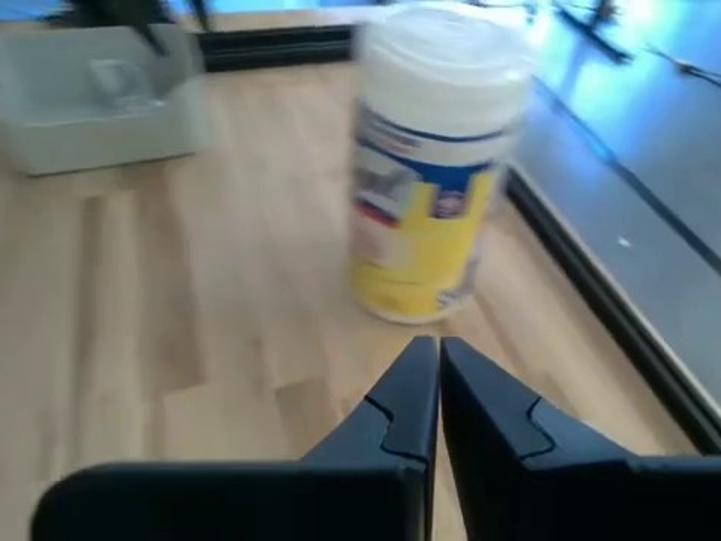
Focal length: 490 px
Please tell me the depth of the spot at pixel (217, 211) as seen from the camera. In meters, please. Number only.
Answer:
0.473
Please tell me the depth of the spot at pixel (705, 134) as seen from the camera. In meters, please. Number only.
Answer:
2.307
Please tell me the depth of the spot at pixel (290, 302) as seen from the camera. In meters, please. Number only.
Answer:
0.405
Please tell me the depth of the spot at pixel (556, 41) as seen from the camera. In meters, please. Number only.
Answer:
2.909
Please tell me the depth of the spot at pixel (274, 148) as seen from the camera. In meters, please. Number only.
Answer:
0.543
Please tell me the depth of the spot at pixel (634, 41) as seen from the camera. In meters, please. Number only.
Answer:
2.911
